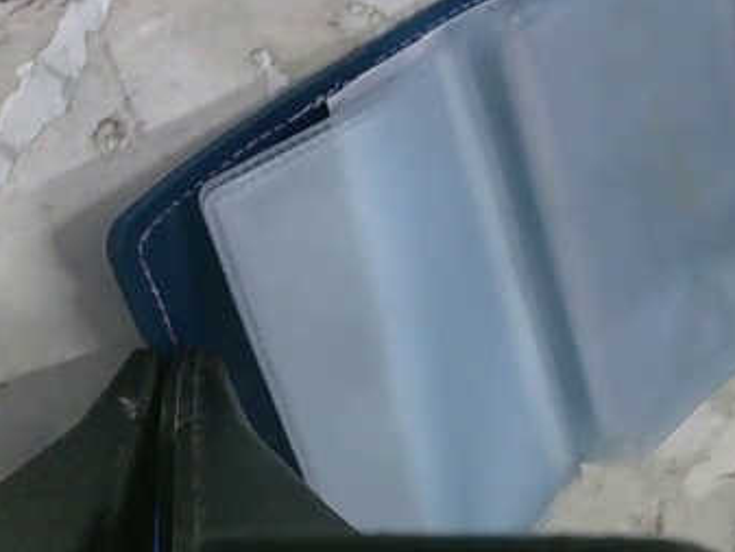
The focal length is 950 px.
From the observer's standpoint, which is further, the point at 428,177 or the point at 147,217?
the point at 428,177

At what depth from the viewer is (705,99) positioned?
200mm

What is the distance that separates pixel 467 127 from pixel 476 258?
2.3cm

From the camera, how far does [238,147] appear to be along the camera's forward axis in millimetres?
150

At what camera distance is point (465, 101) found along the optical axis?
0.556 ft

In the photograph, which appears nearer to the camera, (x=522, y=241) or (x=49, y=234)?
(x=49, y=234)

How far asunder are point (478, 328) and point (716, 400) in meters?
0.09

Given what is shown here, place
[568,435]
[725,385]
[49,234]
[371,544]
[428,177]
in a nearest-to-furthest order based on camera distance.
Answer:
[371,544], [49,234], [428,177], [568,435], [725,385]

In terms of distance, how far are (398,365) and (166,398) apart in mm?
55

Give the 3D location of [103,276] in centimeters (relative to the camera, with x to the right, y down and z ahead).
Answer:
(-4.2, 0.0, 14.6)

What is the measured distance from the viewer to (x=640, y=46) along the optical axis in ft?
0.61

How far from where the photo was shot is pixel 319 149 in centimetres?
14.9

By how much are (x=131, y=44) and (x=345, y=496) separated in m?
0.08

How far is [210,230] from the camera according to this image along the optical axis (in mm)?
140

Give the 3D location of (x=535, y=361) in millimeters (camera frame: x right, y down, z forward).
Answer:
(31, 16, 189)

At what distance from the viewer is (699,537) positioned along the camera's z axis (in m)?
0.25

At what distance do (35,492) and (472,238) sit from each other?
10.6 centimetres

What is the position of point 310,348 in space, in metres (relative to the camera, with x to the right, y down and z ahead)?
(-0.010, 0.012, 0.153)

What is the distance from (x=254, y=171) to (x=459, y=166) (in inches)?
1.72

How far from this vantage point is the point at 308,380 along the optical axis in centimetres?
15.4

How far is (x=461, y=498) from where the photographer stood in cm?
17.8

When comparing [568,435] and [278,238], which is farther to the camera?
[568,435]

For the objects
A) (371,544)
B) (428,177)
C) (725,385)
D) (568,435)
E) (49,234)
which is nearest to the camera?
(371,544)
